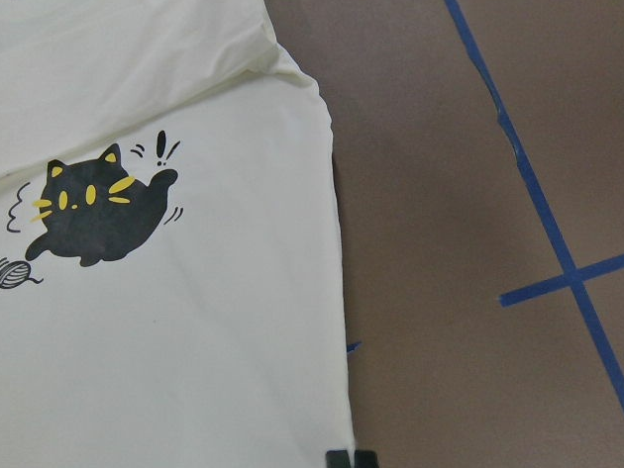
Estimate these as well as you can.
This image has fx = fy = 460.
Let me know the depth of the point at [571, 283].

Close to 353 mm.

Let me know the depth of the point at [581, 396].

Close to 340 mm.

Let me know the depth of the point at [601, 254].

Close to 352 mm.

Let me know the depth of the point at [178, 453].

Close to 349 mm.

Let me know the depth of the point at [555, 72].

Close to 381 mm.

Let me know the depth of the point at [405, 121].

Close to 397 mm.

